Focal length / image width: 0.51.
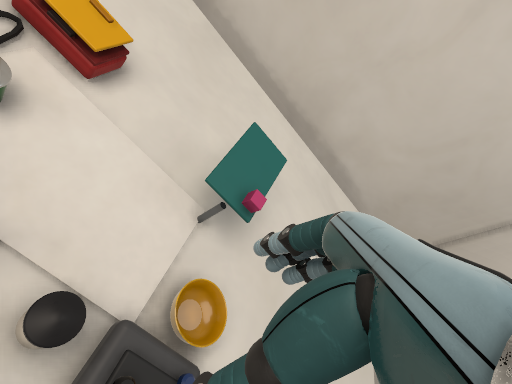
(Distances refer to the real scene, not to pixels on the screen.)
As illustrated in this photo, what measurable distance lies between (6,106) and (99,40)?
20.9cm

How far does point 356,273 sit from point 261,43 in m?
1.293

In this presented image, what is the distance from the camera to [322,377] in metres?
0.073

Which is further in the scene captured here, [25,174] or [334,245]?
[25,174]

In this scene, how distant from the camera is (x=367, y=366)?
85.9 cm

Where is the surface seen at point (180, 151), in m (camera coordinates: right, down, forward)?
(-0.183, -0.098, 0.655)

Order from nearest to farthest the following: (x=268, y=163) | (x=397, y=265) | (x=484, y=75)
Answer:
(x=397, y=265) < (x=268, y=163) < (x=484, y=75)

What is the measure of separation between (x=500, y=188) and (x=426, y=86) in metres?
0.640

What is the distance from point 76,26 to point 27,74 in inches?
4.91

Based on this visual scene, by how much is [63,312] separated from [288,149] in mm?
932

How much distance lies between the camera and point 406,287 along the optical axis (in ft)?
0.207

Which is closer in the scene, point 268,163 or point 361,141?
point 268,163

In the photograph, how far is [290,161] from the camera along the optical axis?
3.543ft

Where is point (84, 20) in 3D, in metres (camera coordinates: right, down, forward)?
(-0.327, -0.327, 0.515)

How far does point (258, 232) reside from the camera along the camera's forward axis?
74.3cm

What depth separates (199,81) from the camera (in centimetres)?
84.4

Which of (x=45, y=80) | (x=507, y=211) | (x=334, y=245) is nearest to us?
(x=334, y=245)

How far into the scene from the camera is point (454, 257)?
0.074 m

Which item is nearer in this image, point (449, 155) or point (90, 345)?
point (90, 345)

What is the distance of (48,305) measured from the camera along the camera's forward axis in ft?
1.012

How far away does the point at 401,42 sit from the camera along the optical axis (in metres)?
1.050

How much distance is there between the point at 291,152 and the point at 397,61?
1.830 feet

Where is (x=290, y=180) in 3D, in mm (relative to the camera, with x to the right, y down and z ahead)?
(129, -43, 1011)
